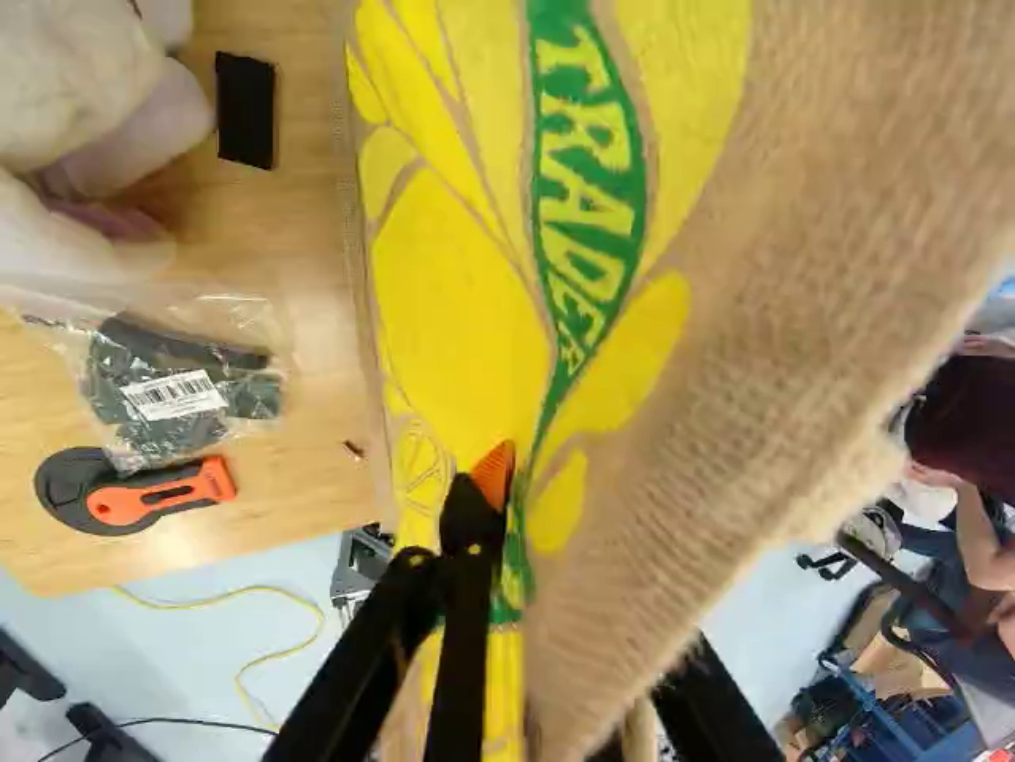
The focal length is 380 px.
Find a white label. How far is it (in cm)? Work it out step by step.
Location: (187, 392)
Edge pixels: (135, 404), (214, 387)
Apparent size = sqrt((214 - 135)^2 + (404 - 387)^2) = 81 px
Real size: about 5.4 cm
Distance = focal length * real size / apparent size = 380 * 5.4 / 81 = 25.3 cm
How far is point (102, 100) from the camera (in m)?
0.143
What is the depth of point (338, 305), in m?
0.299
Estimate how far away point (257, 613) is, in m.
1.243
